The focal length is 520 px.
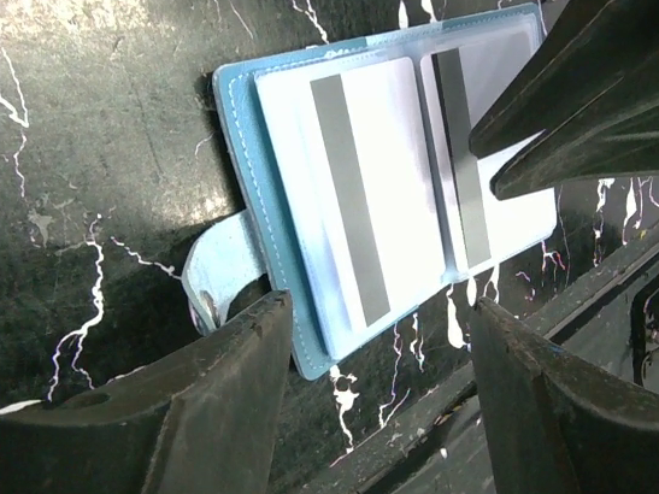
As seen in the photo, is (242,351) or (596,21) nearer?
(242,351)

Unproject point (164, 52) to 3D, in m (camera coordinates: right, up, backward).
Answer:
(-0.044, 0.052, -0.144)

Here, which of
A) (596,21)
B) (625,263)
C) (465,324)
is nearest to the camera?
(596,21)

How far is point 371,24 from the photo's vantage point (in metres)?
0.181

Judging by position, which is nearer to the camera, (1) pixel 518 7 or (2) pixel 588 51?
(2) pixel 588 51

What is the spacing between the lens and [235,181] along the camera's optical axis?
16.1 centimetres

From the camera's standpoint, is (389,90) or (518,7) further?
(518,7)

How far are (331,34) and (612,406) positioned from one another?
145 mm

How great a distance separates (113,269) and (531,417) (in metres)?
0.112

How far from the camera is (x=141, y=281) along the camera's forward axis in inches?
5.90

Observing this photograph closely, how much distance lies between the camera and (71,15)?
0.131m

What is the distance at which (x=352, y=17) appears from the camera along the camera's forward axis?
176 millimetres

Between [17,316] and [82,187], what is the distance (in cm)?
3.5

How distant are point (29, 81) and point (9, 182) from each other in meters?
0.024

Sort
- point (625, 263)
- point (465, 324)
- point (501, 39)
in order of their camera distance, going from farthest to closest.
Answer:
point (625, 263), point (465, 324), point (501, 39)

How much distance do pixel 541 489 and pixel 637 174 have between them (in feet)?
0.421

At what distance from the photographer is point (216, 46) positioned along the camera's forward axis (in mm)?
151

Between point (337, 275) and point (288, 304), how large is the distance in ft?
0.099

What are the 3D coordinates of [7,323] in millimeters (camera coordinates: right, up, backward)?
(-77, -18, -133)

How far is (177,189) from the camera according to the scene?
152 mm

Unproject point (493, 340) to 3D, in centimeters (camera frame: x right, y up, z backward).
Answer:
(3.7, -2.1, -11.4)

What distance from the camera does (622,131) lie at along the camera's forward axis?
148 mm

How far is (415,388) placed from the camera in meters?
0.223
